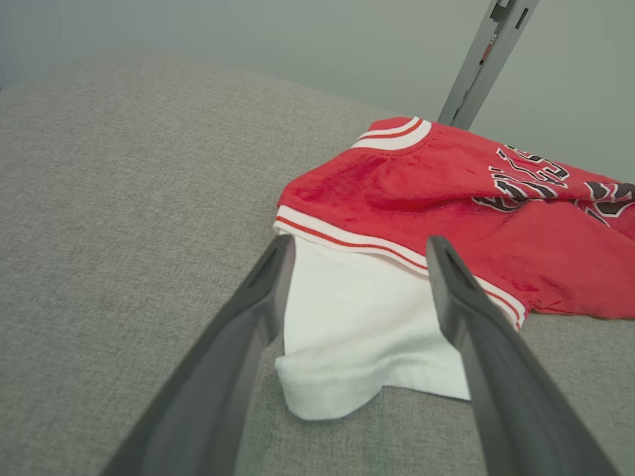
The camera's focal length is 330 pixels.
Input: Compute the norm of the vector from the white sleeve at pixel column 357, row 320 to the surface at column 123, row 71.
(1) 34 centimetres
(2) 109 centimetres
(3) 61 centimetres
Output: 1
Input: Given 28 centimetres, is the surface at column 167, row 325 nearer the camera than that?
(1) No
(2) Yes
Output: 2
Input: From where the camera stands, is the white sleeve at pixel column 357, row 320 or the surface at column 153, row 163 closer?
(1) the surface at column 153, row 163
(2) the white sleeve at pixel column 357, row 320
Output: 2
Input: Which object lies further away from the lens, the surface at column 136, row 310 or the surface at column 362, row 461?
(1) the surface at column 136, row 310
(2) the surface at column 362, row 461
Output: 1
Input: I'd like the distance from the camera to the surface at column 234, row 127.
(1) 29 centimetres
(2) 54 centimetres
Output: 1
